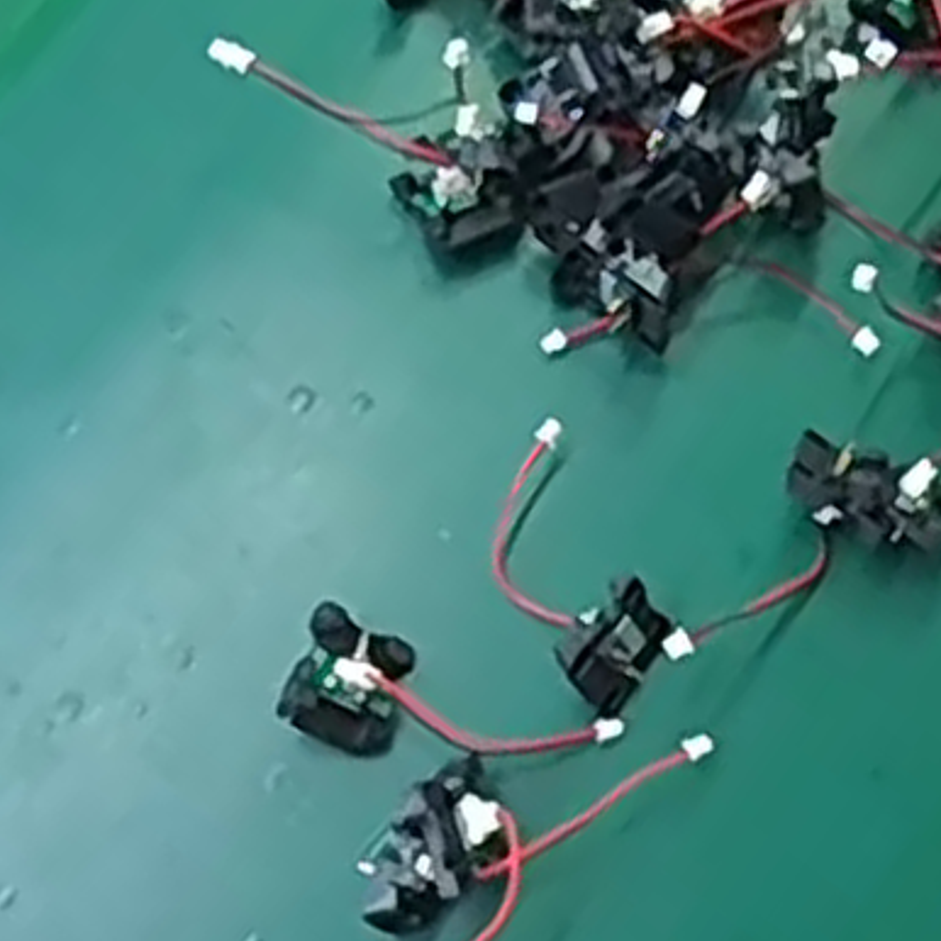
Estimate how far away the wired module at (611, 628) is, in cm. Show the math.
Endpoints: (539, 424), (680, 659)
Physical size ≈ 5.3 cm
Size in the image = √((680 − 539)² + (659 − 424)²) = 274 px
Focal length ≈ 1670 px
Depth = focal length × physical size ÷ size in the image = 1670 × 5.3 ÷ 274 = 32.3 cm
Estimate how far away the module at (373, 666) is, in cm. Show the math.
Endpoints: (311, 609), (620, 737)
Physical size ≈ 6.3 cm
Size in the image = √((620 − 311)² + (737 − 609)²) = 334 px
Depth = focal length × physical size ÷ size in the image = 1670 × 6.3 ÷ 334 = 31.5 cm
